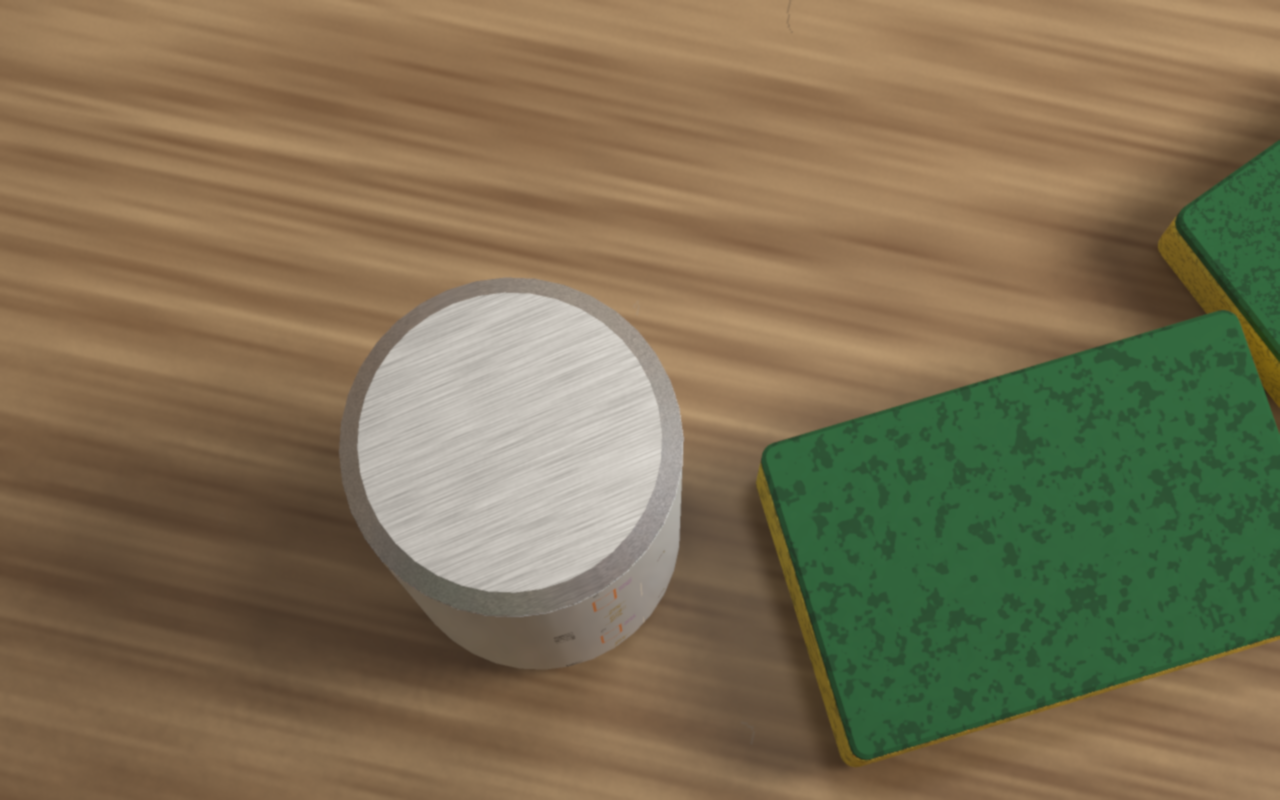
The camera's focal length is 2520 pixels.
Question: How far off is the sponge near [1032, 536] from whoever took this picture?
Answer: approx. 56.0 centimetres

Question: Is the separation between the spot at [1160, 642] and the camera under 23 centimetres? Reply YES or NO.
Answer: NO

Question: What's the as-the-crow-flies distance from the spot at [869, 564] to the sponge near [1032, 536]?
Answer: approx. 3.7 centimetres

